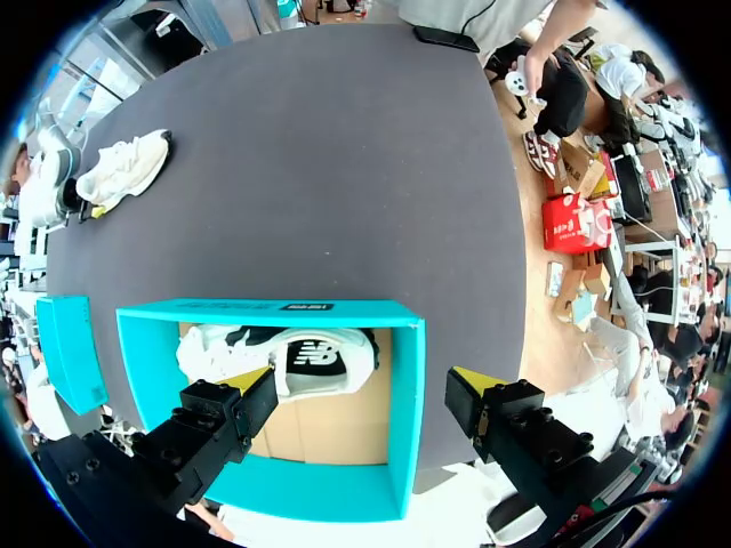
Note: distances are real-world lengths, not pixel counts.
**How far are pixel [475, 178] and pixel [403, 309] from each other?**
around 0.258 meters

**How far are pixel [500, 256] and pixel [440, 283] from each other?**
around 0.118 meters

**How far are pixel [335, 338] and pixel [540, 290] from each other?**
around 1.376 meters

**camera to pixel [500, 256] distance pls**
around 0.343 meters

**Which sits in front relative to the camera, pixel [335, 338] or pixel [440, 283]?**
pixel [335, 338]

**From this vantage point, how far off is pixel [403, 309]?**
around 0.249 meters

